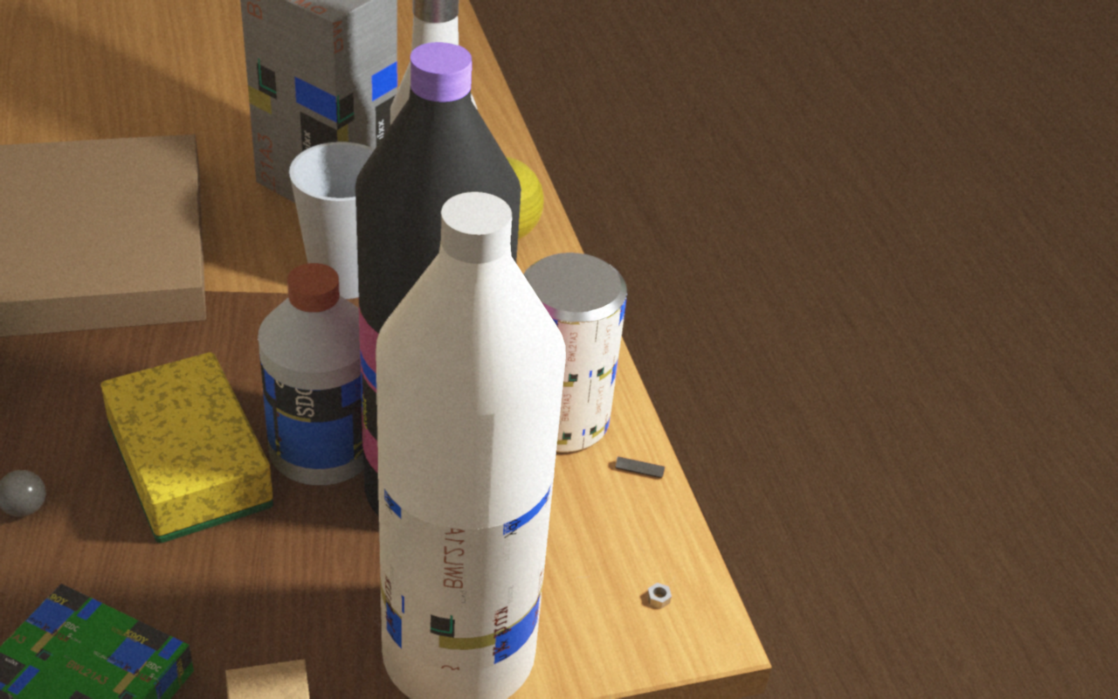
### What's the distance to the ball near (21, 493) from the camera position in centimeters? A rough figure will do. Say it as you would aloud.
eighty-five centimetres

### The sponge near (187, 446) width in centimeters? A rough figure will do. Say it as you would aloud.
eight centimetres

